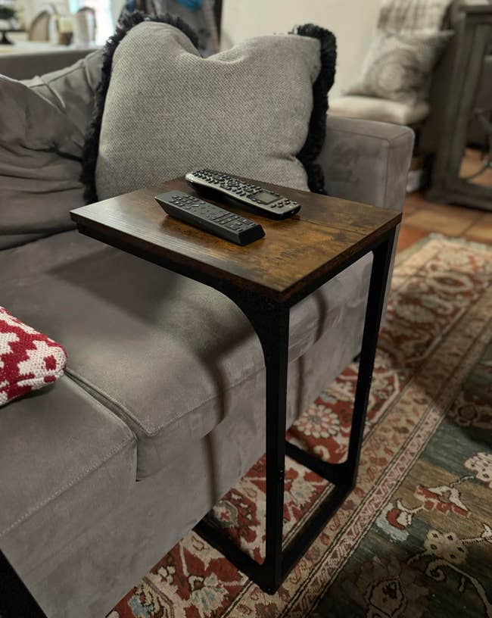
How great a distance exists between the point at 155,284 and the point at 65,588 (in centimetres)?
49

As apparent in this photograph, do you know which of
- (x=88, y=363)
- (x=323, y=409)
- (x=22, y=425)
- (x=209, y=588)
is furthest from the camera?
(x=323, y=409)

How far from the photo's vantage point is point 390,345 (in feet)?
4.76

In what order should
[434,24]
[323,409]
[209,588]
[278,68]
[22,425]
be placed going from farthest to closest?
[434,24], [323,409], [278,68], [209,588], [22,425]

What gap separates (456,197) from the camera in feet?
8.34

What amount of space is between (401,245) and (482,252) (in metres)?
0.32

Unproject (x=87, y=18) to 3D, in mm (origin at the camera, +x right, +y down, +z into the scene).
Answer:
(-926, -1694, 2840)

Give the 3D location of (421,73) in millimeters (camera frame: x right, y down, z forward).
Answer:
(872, -1174, 2422)

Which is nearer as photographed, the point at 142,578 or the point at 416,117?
the point at 142,578

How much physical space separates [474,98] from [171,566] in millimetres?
2409

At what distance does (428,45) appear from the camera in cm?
235

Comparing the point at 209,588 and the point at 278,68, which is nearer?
the point at 209,588

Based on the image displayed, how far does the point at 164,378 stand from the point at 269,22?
302 cm

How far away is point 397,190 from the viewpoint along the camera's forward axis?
1123 mm

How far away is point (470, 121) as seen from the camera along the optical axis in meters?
2.38

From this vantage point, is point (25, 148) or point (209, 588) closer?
point (209, 588)

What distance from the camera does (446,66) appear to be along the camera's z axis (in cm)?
259

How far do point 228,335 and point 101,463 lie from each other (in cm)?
28

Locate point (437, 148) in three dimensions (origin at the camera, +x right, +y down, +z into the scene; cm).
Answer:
(104, -87, 265)

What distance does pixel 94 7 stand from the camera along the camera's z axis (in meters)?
4.08

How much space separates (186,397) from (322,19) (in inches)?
112

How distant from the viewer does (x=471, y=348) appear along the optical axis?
1.44 m

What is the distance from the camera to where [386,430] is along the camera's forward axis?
115 cm
